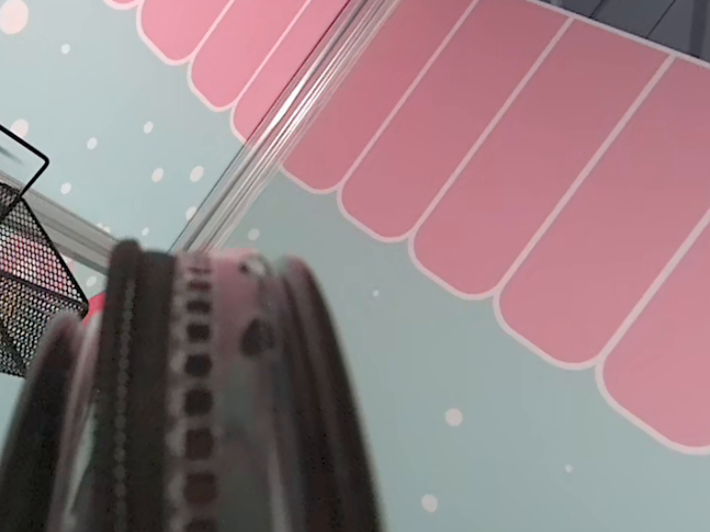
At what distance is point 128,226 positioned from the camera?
0.857 m

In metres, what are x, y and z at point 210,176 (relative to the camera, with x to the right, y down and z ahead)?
(-0.184, -0.108, 0.933)

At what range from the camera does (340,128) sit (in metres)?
0.948

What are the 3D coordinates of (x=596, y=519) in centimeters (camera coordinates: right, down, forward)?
(19.2, 20.2, 76.3)

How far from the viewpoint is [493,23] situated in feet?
3.032

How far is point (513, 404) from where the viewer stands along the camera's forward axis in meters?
0.807

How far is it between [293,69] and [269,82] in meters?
0.043

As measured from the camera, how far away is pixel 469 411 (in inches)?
32.13

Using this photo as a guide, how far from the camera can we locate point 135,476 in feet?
0.216

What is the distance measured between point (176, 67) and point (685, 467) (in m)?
0.577

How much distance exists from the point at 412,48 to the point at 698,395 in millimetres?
447

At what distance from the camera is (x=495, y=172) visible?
2.871ft

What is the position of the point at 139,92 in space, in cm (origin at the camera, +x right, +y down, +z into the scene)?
(-22.7, -17.5, 75.6)

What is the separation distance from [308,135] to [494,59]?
0.738ft

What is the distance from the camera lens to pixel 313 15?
3.040 feet

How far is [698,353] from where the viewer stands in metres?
0.778
